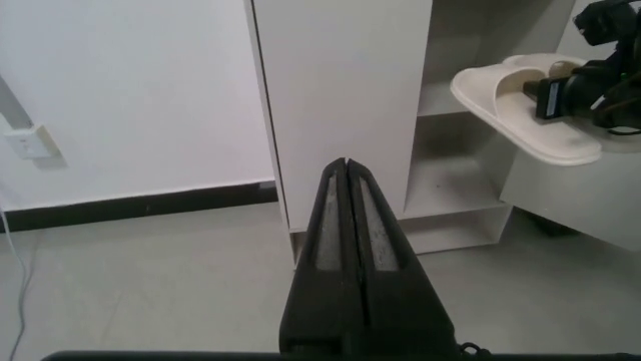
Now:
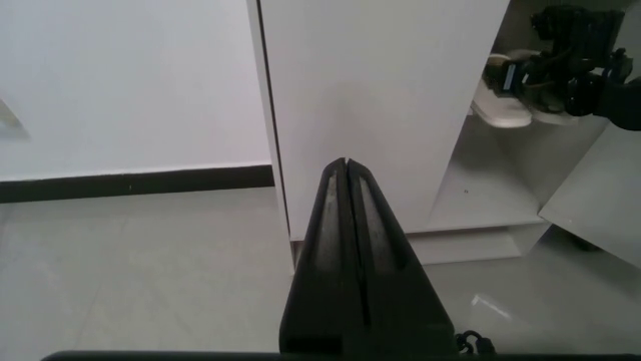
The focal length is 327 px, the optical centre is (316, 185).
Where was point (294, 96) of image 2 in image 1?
[288, 102]
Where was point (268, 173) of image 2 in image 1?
[269, 188]
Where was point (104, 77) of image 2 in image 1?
[133, 112]
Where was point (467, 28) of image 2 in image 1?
[404, 47]
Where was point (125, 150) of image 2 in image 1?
[146, 174]
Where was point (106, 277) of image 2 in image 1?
[129, 283]
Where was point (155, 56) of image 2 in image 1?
[175, 92]
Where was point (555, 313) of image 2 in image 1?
[526, 287]
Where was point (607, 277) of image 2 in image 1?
[569, 255]
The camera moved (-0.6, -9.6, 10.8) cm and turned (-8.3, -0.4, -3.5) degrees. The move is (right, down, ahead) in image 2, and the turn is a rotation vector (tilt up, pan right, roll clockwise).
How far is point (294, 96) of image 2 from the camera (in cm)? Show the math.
Match in image 1: (288, 102)
Lens distortion: small
Without the rotation = (288, 102) rotated by (8.3, 0.4, 3.5) degrees = (296, 48)
Shift in y = 48 - 96 = -48 px
Pixels from centre = 48 - 185 = -137 px
Depth = (focal length × move down - pixels from centre × move ahead) / shift = (327 × (-9.6) - (-137) × 10.8) / (-48) = (-3139.2 - (-1479.6)) / (-48) = -1659.6 / (-48) = 34.6 cm
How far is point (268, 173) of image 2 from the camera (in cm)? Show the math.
Match in image 1: (269, 188)
Lens distortion: small
Without the rotation = (269, 188) rotated by (8.3, 0.4, 3.5) degrees = (272, 138)
Shift in y = 138 - 173 = -35 px
Pixels from centre = 138 - 185 = -47 px
Depth = (focal length × move down - pixels from centre × move ahead) / shift = (327 × (-9.6) - (-47) × 10.8) / (-35) = (-3139.2 - (-507.6)) / (-35) = -2631.6 / (-35) = 75.2 cm
